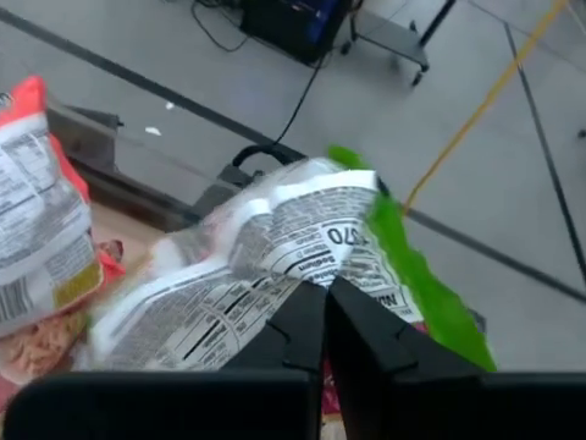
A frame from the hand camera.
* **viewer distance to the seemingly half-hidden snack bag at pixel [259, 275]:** 12 cm.
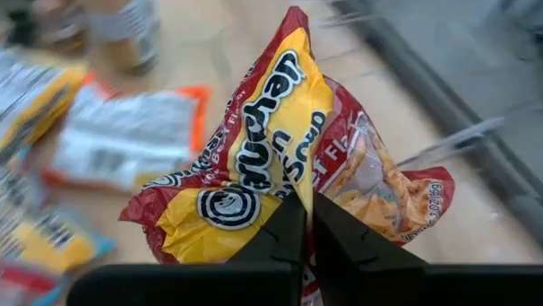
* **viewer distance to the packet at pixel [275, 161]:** 10 cm.
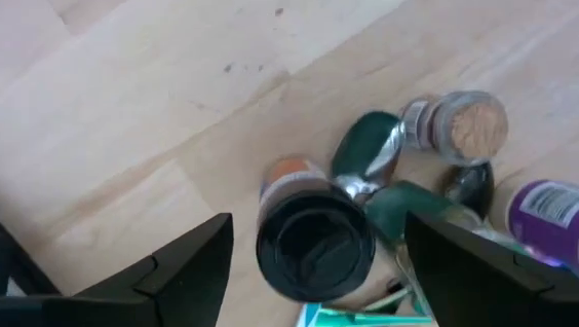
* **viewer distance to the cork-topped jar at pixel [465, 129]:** 17 cm.
